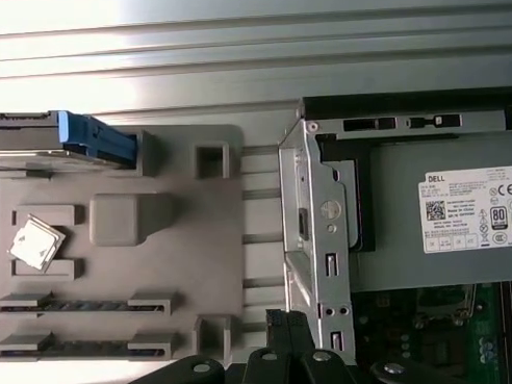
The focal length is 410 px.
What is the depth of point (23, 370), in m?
0.36
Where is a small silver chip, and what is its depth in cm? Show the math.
Pixel: (35, 242)
Edge pixels: (24, 261), (47, 225)
Size in the image = sqrt((47 - 24)**2 + (261 - 225)**2) = 43 px
Real size ~ 3.6 cm
Distance from the camera = focal length * real size / size in the image = 410 * 3.6 / 43 = 34.3 cm
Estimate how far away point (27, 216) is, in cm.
35.6
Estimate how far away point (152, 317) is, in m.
0.36
